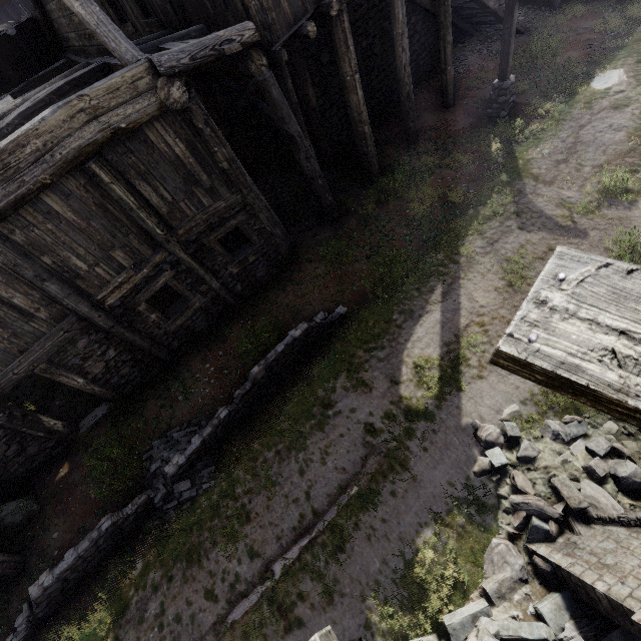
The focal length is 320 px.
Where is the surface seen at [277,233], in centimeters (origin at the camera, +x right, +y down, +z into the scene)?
(-130, -265, 980)

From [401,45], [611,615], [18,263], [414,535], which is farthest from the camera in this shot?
[401,45]

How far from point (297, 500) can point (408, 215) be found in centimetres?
868

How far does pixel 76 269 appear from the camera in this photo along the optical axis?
23.0ft

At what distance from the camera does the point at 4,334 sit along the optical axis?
266 inches

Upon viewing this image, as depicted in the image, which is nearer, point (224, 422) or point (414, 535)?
point (414, 535)

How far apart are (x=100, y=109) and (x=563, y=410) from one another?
409 inches

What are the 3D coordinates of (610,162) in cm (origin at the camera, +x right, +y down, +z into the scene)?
(811, -441, 897)

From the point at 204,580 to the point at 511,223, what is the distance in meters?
10.9

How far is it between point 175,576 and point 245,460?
233 centimetres

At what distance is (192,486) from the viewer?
7090mm

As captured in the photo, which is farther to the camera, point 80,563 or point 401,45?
point 401,45

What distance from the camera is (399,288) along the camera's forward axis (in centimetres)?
836

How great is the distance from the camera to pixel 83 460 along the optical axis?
331 inches

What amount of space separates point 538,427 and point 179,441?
773 cm

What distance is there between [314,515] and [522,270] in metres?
7.30

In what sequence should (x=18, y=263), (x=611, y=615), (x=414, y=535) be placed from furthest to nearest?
(x=18, y=263), (x=414, y=535), (x=611, y=615)

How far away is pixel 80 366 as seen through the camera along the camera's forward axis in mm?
8008

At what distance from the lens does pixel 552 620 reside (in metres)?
4.29

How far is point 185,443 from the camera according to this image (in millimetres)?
7527

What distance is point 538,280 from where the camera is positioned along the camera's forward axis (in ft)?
3.62

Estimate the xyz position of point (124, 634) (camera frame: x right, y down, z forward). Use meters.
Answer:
(-3.55, 5.69, 5.81)

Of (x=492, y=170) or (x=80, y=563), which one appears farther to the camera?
(x=492, y=170)
